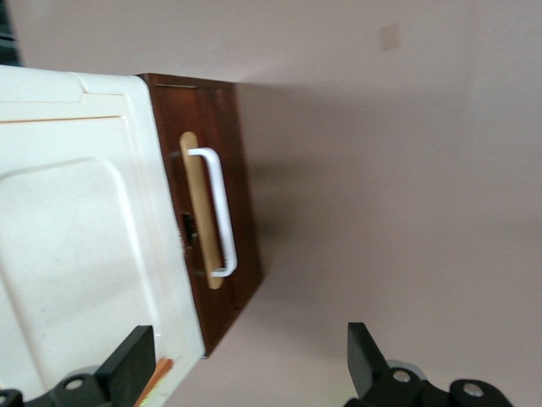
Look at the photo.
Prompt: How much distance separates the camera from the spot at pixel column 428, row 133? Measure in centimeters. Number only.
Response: 44.1

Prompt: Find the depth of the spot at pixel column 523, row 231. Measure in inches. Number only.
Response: 17.4

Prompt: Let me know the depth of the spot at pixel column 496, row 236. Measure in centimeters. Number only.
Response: 45.5

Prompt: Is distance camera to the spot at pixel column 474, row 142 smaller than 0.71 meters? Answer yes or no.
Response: yes

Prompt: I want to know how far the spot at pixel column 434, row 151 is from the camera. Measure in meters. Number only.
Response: 0.446

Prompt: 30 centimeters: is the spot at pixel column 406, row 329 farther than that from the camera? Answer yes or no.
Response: yes

